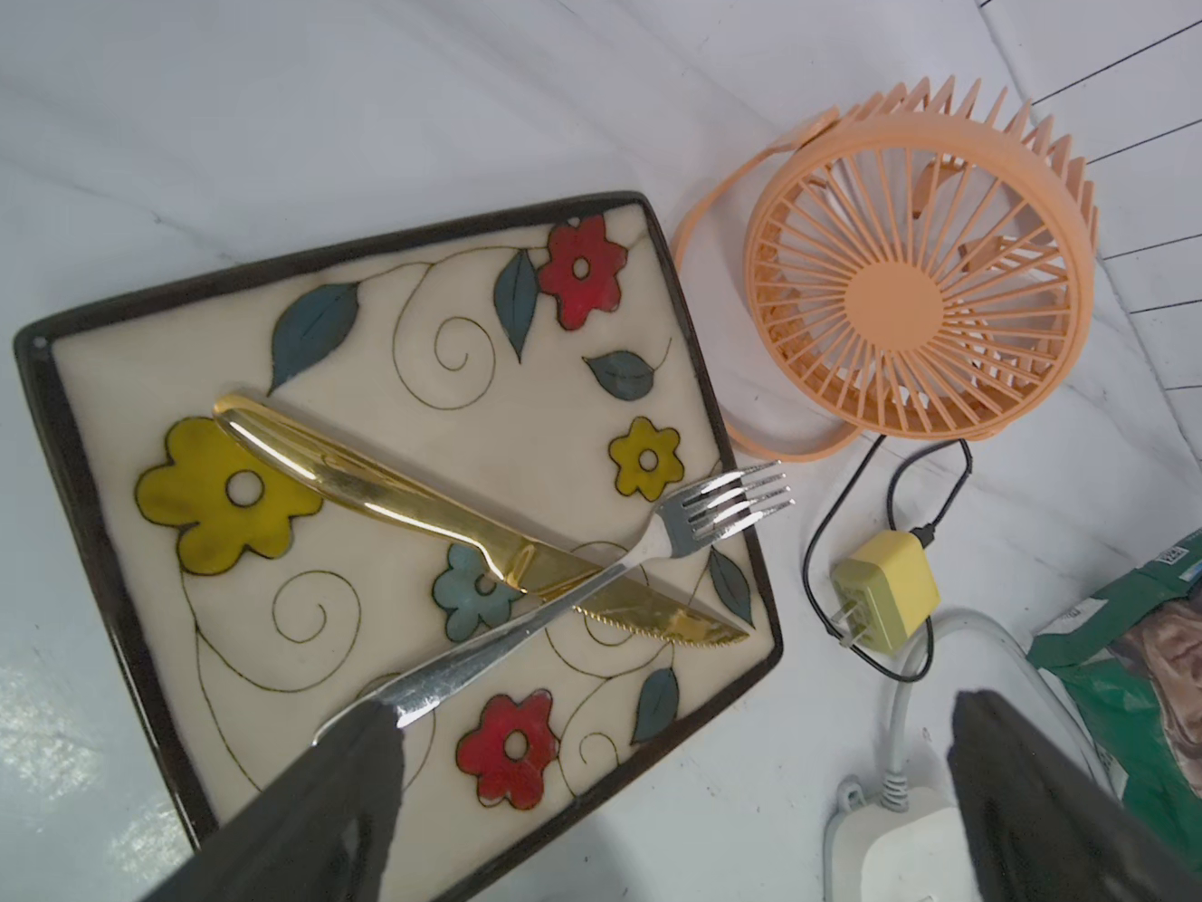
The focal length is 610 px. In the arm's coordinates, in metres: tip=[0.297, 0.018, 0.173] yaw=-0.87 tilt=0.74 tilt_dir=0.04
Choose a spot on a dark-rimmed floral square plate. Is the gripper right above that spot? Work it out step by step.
Dark-rimmed floral square plate: pixel (332, 265)
Spot straight below the gripper: (441, 554)
Gap right in the picture ≈ -0.040 m
Gap up in the picture ≈ 0.095 m
Picture right, in the arm's axes = (cos(yaw), sin(yaw)) = (cos(-0.87), sin(-0.87)) = (0.645, -0.764)
Picture up, in the arm's axes = (-sin(yaw), cos(yaw)) = (0.764, 0.645)
Move = gap right × picture right + gap up × picture up = -0.040 × (0.645, -0.764) + 0.095 × (0.764, 0.645) = (0.047, 0.092) m
Target = tip + move = (0.297, 0.018) + (0.047, 0.092) = (0.344, 0.110) m
Length of the move = √(0.047² + 0.092²) = 0.103 m
Lined up (within 0.02 m)? 0.103 ≥ 0.02, so no
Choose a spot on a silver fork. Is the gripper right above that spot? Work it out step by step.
Silver fork: pixel (694, 519)
Spot straight below the gripper: (441, 554)
Gap right in the picture ≈ 0.107 m
Gap up in the picture ≈ 0.005 m
Picture right, in the arm's axes = (cos(yaw), sin(yaw)) = (cos(-0.87), sin(-0.87)) = (0.645, -0.764)
Picture up, in the arm's axes = (-sin(yaw), cos(yaw)) = (0.764, 0.645)
Move = gap right × picture right + gap up × picture up = 0.107 × (0.645, -0.764) + 0.005 × (0.764, 0.645) = (0.073, -0.079) m
Target = tip + move = (0.297, 0.018) + (0.073, -0.079) = (0.370, -0.061) m
Length of the move = √(0.073² + (-0.079)²) = 0.108 m
Lined up (within 0.02 m)? 0.108 ≥ 0.02, so no
